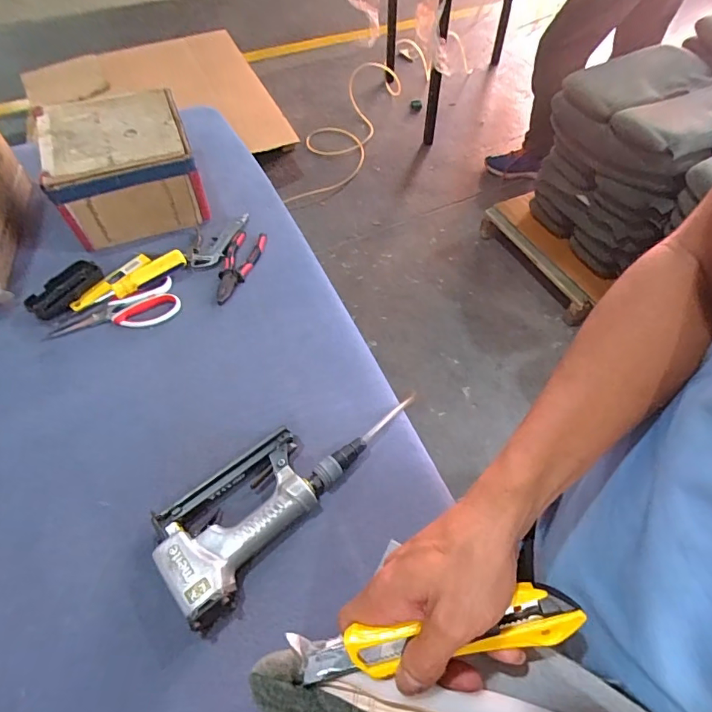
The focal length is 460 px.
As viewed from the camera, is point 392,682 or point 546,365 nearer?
point 392,682

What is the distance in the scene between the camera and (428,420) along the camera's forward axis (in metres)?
1.422

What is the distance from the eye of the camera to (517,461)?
0.915 feet

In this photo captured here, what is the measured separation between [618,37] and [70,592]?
205.9 centimetres

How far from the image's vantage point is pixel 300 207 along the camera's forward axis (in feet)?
6.524

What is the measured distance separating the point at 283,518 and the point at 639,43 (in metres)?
1.986

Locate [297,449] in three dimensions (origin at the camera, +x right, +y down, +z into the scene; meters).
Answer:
(-0.072, 0.115, 0.570)

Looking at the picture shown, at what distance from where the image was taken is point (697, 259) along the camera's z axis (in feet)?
0.932

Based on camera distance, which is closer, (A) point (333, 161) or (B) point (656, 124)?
(B) point (656, 124)

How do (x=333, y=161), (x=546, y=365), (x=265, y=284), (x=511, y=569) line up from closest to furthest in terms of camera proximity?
1. (x=511, y=569)
2. (x=265, y=284)
3. (x=546, y=365)
4. (x=333, y=161)

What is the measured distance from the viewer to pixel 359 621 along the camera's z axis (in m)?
0.284

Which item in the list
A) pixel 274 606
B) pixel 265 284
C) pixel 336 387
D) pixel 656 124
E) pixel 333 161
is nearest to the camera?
pixel 274 606

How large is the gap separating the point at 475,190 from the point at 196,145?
1457 millimetres

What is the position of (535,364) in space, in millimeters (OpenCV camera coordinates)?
(599, 27, 1545)

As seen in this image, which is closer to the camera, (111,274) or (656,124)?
(111,274)

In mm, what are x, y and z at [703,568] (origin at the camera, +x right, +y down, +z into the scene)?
(175, 107, 234)

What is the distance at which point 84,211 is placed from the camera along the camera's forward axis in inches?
27.60

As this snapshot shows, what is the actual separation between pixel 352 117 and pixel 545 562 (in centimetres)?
242.0

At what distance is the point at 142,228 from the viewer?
768mm

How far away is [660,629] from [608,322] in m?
0.176

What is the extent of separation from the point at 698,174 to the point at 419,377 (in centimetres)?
89.7

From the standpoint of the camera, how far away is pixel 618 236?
138.4 cm

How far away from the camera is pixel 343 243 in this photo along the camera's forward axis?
186.9cm
